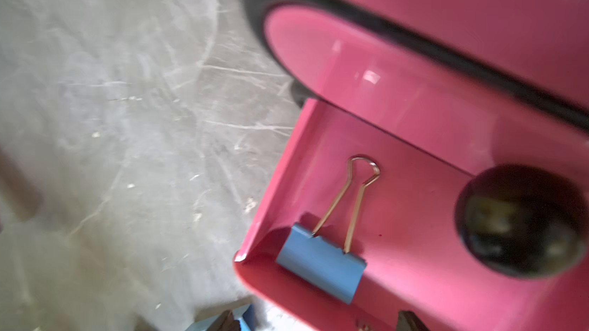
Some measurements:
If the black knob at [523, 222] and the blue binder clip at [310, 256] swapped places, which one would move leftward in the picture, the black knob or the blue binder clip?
The black knob

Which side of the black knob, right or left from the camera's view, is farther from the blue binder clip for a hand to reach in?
Right

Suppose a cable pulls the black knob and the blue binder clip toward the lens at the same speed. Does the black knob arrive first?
Yes

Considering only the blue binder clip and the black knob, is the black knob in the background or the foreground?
The foreground

